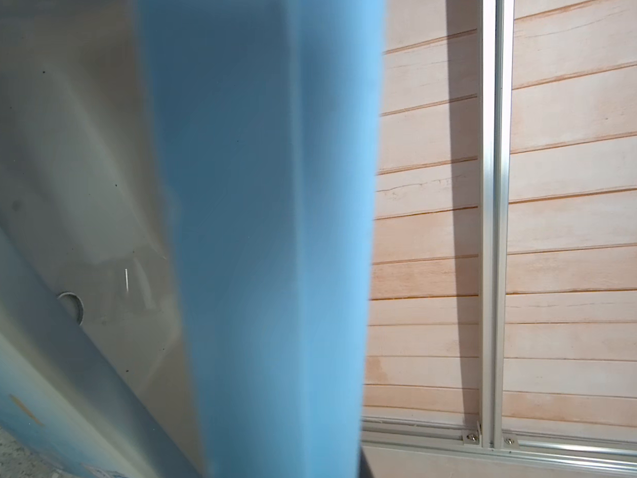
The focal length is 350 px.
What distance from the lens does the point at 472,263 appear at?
0.531 meters

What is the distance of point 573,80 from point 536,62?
0.154 feet

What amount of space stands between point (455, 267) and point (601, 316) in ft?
0.716

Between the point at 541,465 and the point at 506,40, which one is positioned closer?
the point at 506,40

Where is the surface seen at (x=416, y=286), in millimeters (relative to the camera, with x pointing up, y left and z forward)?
(-72, -157, 566)

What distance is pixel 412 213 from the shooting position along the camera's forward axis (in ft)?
1.687

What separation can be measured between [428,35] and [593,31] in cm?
17.3

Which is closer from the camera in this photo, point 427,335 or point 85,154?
point 85,154

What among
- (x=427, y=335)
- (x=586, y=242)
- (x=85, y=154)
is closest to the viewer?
(x=85, y=154)

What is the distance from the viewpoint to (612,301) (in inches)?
20.15

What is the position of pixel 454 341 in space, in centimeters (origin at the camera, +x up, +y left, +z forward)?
(-16.3, -23.0, 59.7)

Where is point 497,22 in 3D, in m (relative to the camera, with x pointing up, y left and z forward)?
(0.211, -0.186, 0.362)

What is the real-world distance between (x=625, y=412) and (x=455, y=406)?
25.5cm

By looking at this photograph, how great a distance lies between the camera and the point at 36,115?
25.3cm

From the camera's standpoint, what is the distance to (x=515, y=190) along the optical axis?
47.3 cm

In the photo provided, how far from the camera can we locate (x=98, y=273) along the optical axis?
0.970ft

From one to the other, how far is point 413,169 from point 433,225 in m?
0.088

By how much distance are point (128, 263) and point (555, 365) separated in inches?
25.35

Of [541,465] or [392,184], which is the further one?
[541,465]

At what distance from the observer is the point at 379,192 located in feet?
1.669

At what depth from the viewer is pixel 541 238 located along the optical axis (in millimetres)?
495

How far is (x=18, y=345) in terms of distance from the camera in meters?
0.092

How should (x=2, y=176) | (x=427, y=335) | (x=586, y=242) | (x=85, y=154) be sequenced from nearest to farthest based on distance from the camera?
(x=2, y=176), (x=85, y=154), (x=586, y=242), (x=427, y=335)
